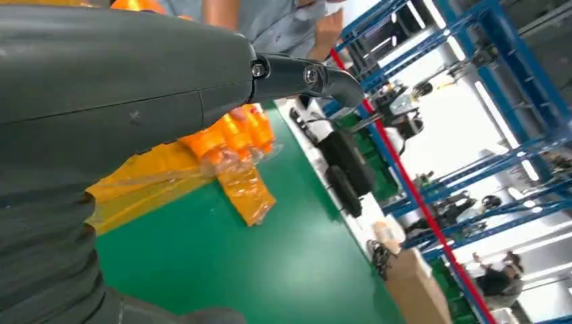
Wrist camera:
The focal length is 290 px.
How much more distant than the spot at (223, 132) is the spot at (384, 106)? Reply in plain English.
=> About 124.1 in further away.
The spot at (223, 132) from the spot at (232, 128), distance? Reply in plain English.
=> About 0.6 in.
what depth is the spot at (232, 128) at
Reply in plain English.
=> Roughly 19.4 in from the viewpoint.
